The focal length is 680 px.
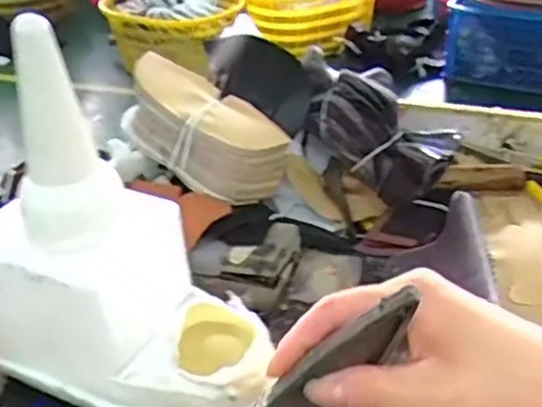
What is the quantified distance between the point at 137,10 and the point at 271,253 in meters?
1.682

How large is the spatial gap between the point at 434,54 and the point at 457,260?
6.055ft

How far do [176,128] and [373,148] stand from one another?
0.177 meters

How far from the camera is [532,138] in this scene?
65.7cm

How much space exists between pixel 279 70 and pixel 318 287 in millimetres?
241

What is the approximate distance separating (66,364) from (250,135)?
0.819 ft

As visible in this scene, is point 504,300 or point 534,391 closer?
point 534,391

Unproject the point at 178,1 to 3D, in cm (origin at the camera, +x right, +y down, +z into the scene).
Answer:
(-28.9, -63.2, 212.2)

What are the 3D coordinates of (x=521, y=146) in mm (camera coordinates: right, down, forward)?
(251, -57, 671)

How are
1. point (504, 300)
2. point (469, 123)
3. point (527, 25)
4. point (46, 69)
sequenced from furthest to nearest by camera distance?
point (527, 25) → point (469, 123) → point (504, 300) → point (46, 69)

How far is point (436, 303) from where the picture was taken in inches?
11.29

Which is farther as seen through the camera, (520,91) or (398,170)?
(520,91)

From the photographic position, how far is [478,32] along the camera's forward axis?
2110mm

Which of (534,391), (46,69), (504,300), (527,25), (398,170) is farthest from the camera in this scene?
(527,25)

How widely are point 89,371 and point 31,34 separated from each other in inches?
8.72

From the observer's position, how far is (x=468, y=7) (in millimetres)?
2051

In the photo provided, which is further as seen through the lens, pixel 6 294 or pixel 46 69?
pixel 6 294

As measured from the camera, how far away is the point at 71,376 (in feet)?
1.537

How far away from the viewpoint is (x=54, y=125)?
0.402 meters

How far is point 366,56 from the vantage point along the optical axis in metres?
2.347

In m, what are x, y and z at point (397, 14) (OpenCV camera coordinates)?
(0.500, -0.744, 2.652)

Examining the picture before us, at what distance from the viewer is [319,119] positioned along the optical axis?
64.4 cm

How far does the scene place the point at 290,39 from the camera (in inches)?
94.53
